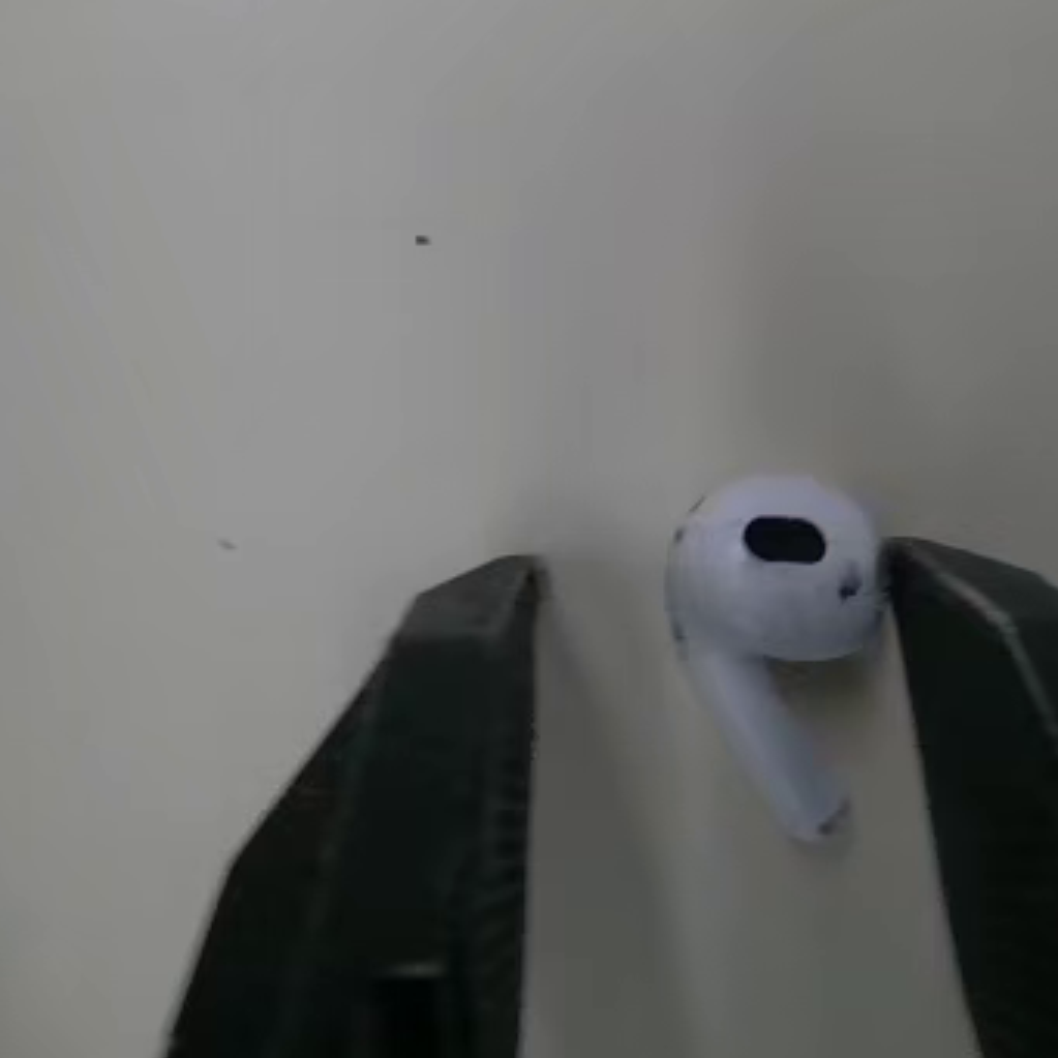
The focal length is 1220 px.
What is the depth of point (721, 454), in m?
0.099
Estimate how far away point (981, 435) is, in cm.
9.8
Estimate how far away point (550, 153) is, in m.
0.098
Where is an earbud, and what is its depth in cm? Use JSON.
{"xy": [777, 572], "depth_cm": 9.4}
